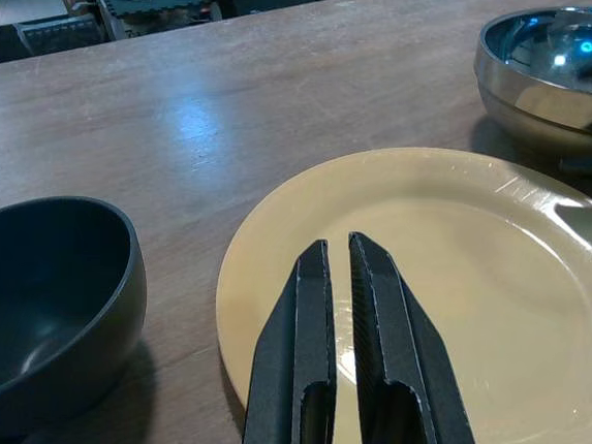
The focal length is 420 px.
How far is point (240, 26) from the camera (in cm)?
56.2
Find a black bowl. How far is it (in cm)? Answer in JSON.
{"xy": [40, 305], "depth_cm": 19.1}
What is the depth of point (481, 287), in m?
0.203
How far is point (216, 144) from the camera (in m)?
0.325
